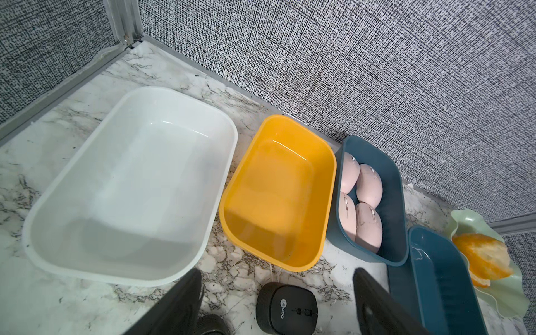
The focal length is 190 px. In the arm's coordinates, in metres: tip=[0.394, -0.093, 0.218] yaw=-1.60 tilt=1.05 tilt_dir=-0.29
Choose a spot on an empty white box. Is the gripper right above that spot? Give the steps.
Empty white box: pixel (129, 185)
Spot straight below the gripper: (213, 283)
Offset right in the image ≈ -0.133 m
Offset up in the image ≈ 0.115 m
Image right, in the arm's axes = (cos(yaw), sin(yaw)) = (cos(-1.60), sin(-1.60)) = (-0.029, -1.000)
Image up, in the arm's axes = (-sin(yaw), cos(yaw)) = (1.000, -0.029)
Move = offset right * image right + offset up * image up = -0.133 * (-0.029, -1.000) + 0.115 * (1.000, -0.029) = (0.119, 0.130) m
New position = tip + move = (0.394, -0.093) + (0.119, 0.130) = (0.513, 0.037) m
Distance to move = sqrt(0.119^2 + 0.130^2) = 0.176 m
Lined up (within 0.02 m)? 0.176 >= 0.02, so no
